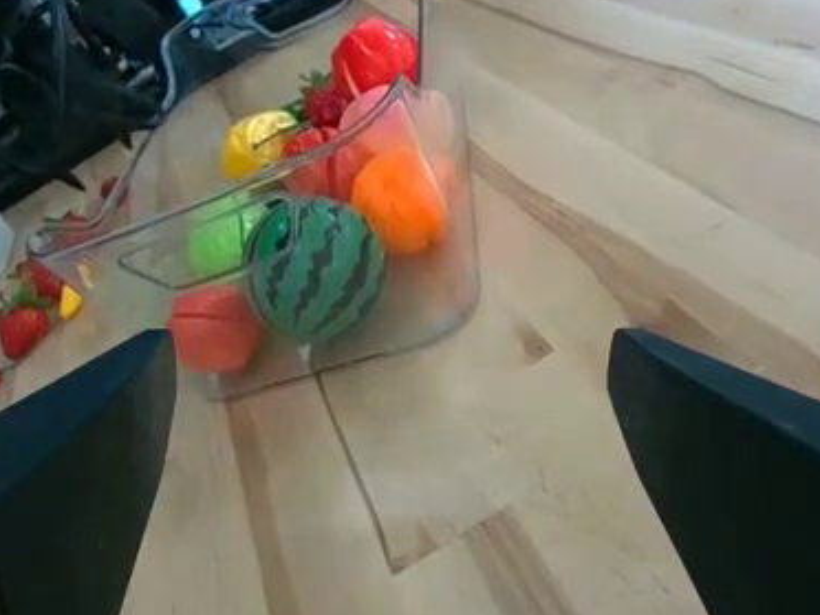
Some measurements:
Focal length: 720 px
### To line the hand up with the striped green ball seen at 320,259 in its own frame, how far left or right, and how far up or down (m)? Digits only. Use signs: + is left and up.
(0.021, -0.053)

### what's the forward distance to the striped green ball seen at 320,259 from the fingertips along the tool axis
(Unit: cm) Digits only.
17.2

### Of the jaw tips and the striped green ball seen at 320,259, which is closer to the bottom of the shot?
the jaw tips

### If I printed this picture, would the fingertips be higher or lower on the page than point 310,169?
lower

